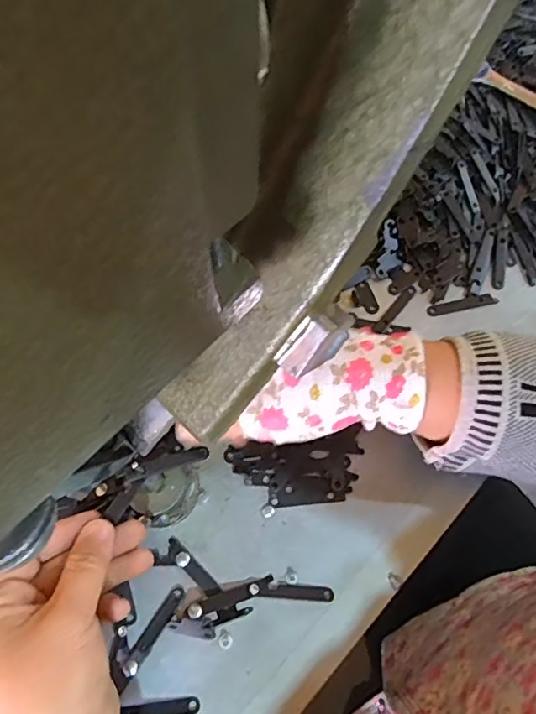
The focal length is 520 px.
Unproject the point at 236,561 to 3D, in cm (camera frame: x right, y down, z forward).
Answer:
(-2.0, 12.8, 32.3)

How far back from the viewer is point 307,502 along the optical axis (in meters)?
0.338

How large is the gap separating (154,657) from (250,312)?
0.813 feet

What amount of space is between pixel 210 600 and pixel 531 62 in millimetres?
525

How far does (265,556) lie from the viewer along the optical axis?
32.5cm

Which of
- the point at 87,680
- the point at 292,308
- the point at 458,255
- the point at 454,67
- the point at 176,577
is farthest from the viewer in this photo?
the point at 458,255

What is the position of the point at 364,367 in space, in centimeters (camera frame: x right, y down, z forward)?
(4.8, 0.6, 26.2)

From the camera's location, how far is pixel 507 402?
0.263 m

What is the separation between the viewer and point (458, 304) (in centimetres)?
39.6

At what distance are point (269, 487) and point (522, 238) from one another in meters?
0.280

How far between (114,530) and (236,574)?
3.41 inches

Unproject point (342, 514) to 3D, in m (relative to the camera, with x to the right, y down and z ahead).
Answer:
(0.048, 0.102, 0.336)

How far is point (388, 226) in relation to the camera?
409mm

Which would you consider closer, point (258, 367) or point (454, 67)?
point (454, 67)

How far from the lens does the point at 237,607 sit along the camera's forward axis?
0.311 metres

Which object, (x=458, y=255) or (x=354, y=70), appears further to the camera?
(x=458, y=255)

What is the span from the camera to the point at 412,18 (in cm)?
10.6

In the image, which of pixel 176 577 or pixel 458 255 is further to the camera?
pixel 458 255

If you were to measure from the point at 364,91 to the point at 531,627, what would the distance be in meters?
0.287

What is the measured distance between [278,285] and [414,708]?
0.276 meters

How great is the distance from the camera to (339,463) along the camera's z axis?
0.342 meters

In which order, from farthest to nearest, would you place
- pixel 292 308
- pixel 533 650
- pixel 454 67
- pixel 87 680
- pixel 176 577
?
pixel 176 577, pixel 533 650, pixel 87 680, pixel 292 308, pixel 454 67

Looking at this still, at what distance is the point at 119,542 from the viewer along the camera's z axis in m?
0.278
